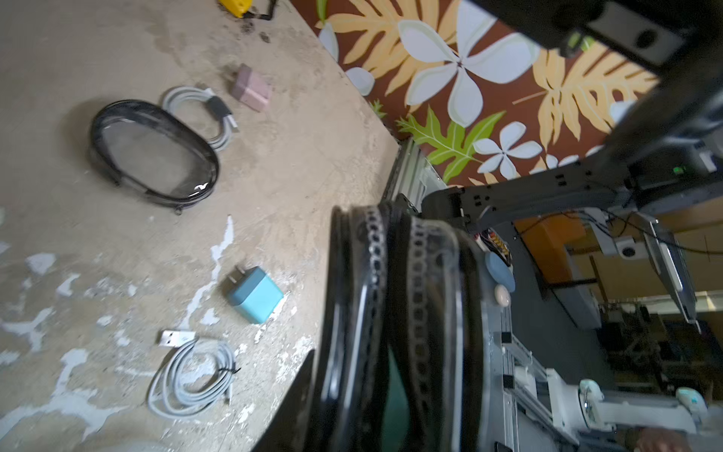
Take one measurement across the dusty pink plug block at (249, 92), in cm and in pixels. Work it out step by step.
Physical size ≈ 4.3 cm
Edge pixels: (243, 102), (260, 76)
Size in pixels = √((260 − 243)² + (102 − 76)²) = 31 px
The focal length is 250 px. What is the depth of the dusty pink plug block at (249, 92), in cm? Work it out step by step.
Depth = focal length × physical size ÷ size in pixels = 250 × 4.3 ÷ 31 = 34.7 cm
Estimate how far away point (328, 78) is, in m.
0.513
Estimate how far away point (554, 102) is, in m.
0.524
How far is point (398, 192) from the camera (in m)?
0.563
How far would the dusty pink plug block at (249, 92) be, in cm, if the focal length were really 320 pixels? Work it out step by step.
Depth = focal length × physical size ÷ size in pixels = 320 × 4.3 ÷ 31 = 44.4 cm
